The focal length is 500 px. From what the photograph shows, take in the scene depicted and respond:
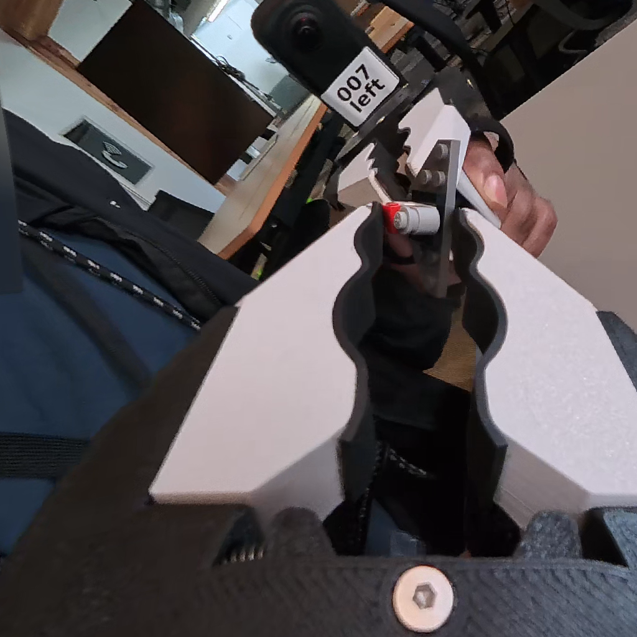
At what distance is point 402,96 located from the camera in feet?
0.827

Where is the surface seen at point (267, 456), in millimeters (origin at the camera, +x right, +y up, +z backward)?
(-5, -18, -74)

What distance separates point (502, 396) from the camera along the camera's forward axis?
0.247 feet

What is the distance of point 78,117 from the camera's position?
510.5cm

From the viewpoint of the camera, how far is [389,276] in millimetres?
325

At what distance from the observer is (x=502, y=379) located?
7.8 centimetres

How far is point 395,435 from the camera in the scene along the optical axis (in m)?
0.398

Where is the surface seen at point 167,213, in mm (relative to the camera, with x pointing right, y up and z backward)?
(-653, 512, -2492)

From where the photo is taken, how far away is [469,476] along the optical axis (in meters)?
0.310

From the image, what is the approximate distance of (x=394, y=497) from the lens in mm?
350

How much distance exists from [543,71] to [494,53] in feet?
0.515

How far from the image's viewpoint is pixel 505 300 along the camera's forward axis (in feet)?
0.302

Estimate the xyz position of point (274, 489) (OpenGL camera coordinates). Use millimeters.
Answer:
(-4, -21, -70)
